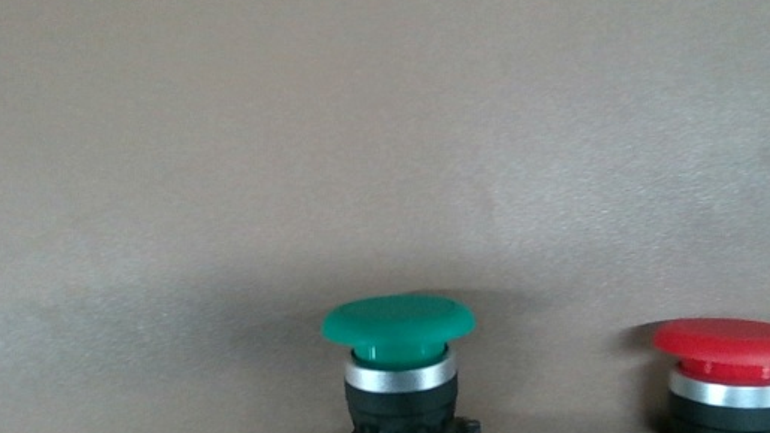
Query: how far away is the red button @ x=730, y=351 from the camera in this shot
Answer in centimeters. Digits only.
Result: 14.4
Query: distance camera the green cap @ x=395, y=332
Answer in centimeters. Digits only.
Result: 14.3
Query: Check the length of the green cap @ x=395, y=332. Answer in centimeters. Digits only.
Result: 3.8
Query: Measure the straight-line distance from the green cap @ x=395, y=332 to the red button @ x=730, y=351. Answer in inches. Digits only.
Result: 3.3
